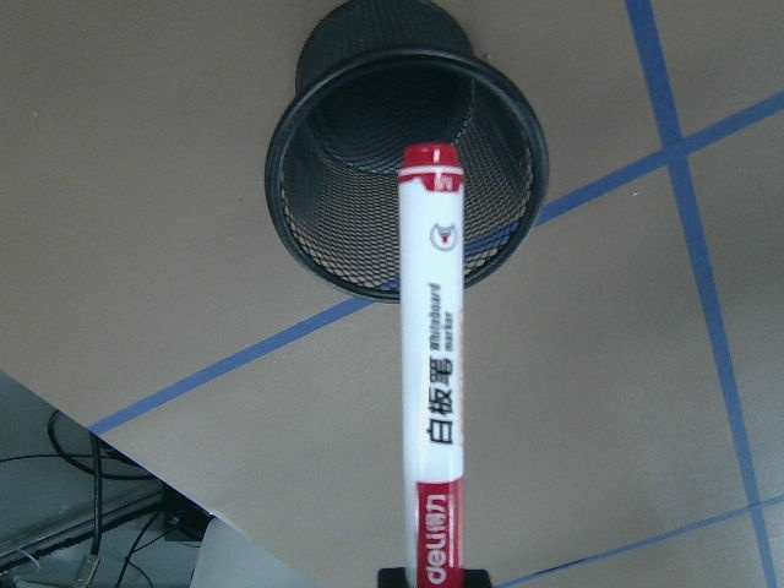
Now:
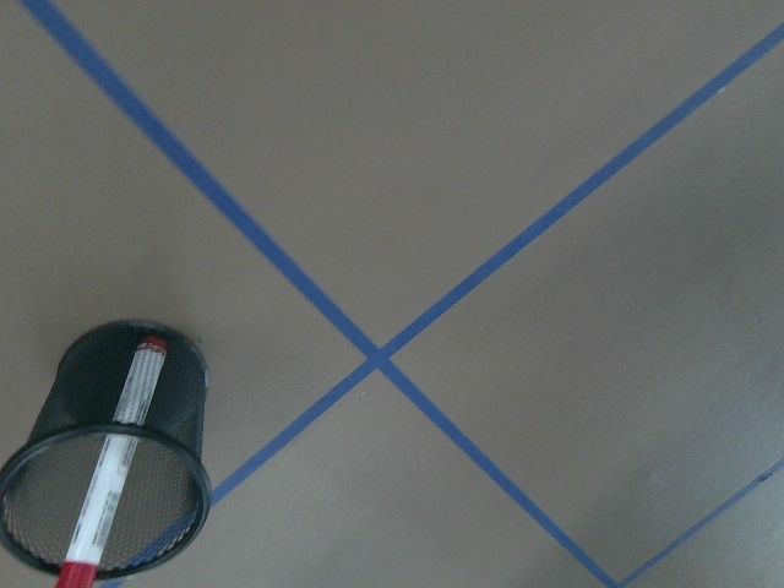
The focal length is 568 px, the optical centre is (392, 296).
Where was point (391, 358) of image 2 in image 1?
[689, 156]
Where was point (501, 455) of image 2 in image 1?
[737, 322]
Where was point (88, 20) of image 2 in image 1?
out of view
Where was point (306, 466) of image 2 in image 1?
[528, 269]
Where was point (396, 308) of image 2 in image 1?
[731, 83]
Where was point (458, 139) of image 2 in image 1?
out of view
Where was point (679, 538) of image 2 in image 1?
out of view
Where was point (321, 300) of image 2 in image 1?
[651, 42]
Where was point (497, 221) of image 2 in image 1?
out of view
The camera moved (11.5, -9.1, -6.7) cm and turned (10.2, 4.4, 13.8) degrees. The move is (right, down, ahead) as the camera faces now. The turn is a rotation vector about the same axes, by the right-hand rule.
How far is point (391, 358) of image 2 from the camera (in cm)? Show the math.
Match in image 1: (689, 156)
Lens distortion: small
With the camera's turn undone = (689, 156) rotated by (-10.2, -4.4, -13.8) degrees = (599, 205)
Disparity in x = 599 − 391 = 208 px
Pixels from centre = 599 − 392 = 207 px
Depth = (focal length × move right − pixels from centre × move ahead) ÷ disparity = (568 × 11.5 − 207 × (-6.7)) ÷ 208 = (6532 − (-1386.9)) ÷ 208 = 7918.9 ÷ 208 = 38.1 cm
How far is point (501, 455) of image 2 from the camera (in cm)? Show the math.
Match in image 1: (737, 322)
Lens distortion: small
With the camera's turn undone = (737, 322) rotated by (-10.2, -4.4, -13.8) degrees = (692, 345)
Disparity in x = 692 − 501 = 191 px
Pixels from centre = 692 − 392 = 300 px
Depth = (focal length × move right − pixels from centre × move ahead) ÷ disparity = (568 × 11.5 − 300 × (-6.7)) ÷ 191 = (6532 − (-2010)) ÷ 191 = 8542 ÷ 191 = 44.7 cm
